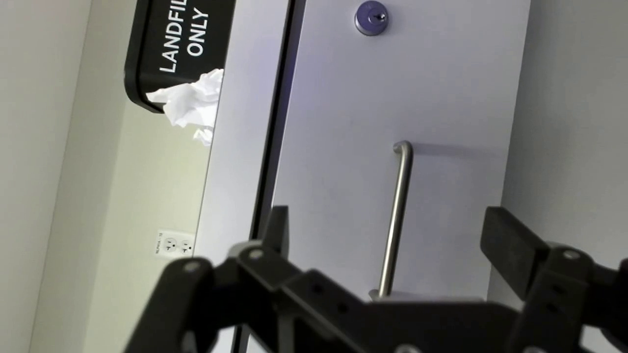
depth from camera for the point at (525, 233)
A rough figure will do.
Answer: approximately 5 inches
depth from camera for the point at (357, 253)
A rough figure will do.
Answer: approximately 9 inches
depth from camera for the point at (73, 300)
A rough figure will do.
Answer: approximately 34 inches
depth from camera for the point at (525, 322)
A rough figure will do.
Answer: approximately 3 inches
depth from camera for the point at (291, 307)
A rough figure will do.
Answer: approximately 4 inches
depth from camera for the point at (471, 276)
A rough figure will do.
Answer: approximately 9 inches
